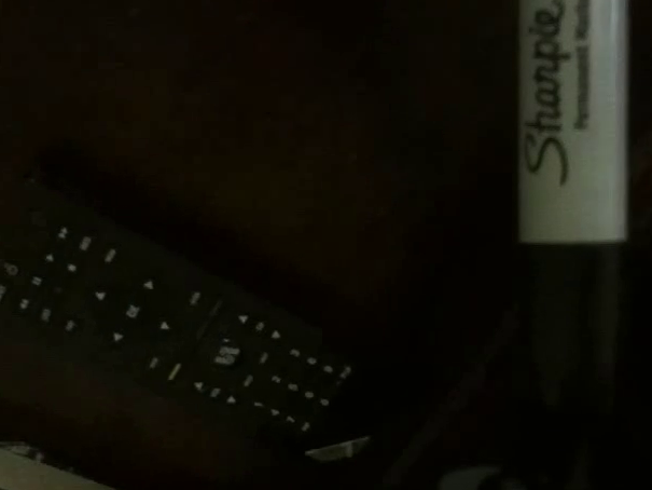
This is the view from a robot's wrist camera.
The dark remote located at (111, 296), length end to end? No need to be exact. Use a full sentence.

The object referred to as the dark remote located at (111, 296) is roughly 0.13 metres long.

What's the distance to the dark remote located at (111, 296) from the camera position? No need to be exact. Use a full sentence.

In this image, the depth of the dark remote located at (111, 296) is roughly 0.29 metres.

